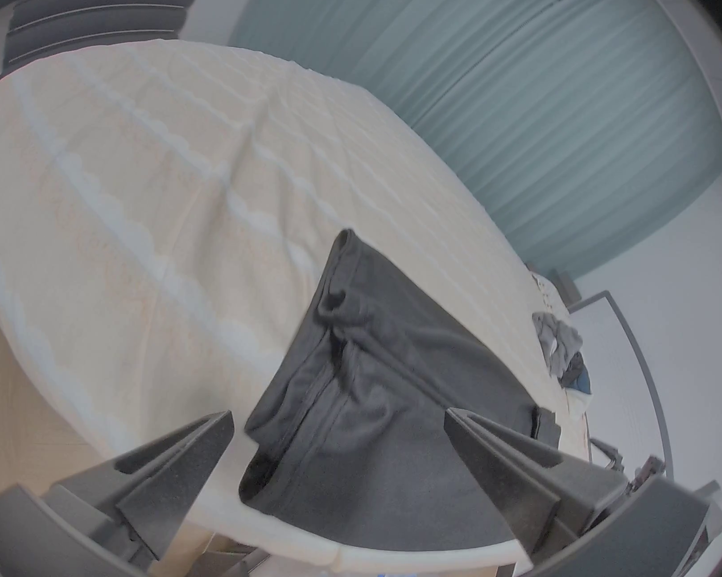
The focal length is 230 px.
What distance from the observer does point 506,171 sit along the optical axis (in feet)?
4.210

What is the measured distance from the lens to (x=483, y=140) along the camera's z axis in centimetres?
121.8

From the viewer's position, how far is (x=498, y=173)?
1308 millimetres

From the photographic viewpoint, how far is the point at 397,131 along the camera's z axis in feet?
2.325

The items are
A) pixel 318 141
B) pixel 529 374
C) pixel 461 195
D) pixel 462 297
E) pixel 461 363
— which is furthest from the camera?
pixel 461 195

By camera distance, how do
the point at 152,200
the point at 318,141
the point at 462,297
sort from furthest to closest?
1. the point at 462,297
2. the point at 318,141
3. the point at 152,200

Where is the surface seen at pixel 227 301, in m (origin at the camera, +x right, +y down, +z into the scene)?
(-0.069, 0.006, 0.108)

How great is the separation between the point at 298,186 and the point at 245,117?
0.110 metres

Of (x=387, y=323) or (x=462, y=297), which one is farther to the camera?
(x=462, y=297)

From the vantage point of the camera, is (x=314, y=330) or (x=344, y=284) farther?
(x=344, y=284)

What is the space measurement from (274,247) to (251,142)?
4.75 inches

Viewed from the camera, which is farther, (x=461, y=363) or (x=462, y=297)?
(x=462, y=297)

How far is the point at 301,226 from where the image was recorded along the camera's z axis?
0.177 metres

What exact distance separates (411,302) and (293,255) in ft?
0.336

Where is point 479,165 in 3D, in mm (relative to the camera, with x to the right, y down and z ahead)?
(767, -795, 1319)

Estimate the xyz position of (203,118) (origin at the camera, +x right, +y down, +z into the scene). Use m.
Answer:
(-0.140, -0.161, 0.156)

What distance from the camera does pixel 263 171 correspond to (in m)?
0.177

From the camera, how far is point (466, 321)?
0.938 feet

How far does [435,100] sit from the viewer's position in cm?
115.4

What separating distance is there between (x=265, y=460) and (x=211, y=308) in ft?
0.247

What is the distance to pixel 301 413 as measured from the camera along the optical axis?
0.101 metres

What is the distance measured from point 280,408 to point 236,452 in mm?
28

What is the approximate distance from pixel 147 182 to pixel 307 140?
199mm
